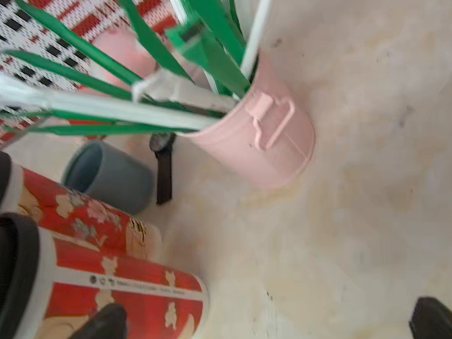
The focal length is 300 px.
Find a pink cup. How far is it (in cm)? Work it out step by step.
Location: (260, 140)
Edge pixels: (226, 166), (293, 100)
Size in pixels = sqrt((293 - 226)**2 + (166 - 100)**2) = 94 px
Actual size ~ 7.7 cm
Depth = focal length * actual size / size in pixels = 300 * 7.7 / 94 = 24.6 cm
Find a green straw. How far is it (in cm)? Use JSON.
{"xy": [113, 68], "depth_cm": 22.0}
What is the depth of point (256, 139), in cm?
22.8
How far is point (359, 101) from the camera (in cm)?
29.6
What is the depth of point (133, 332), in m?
0.208
